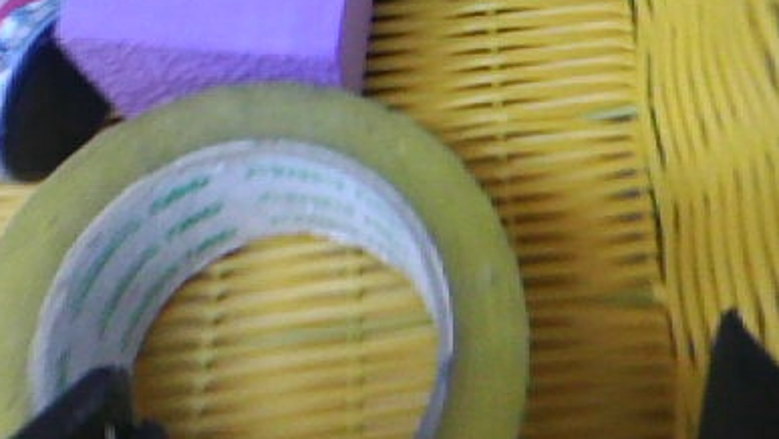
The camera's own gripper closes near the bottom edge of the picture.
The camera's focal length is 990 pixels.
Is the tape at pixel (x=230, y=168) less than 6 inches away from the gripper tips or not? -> Yes.
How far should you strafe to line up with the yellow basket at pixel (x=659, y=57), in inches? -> My estimate is 2.4 inches right.
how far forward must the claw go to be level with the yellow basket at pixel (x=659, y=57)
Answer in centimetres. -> Looks like 14.9 centimetres.
